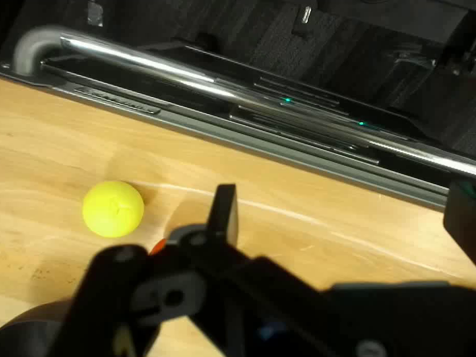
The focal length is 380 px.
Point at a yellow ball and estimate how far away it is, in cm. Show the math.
Pixel: (112, 205)
Edge pixels: (82, 209), (143, 209)
Apparent size = 143 - 82 = 61 px
Actual size ≈ 6.0 cm
Distance = focal length * actual size / apparent size = 380 * 6.0 / 61 = 37.4 cm
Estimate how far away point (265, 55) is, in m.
1.17
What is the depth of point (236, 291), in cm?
9.0
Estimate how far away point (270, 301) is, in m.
0.08
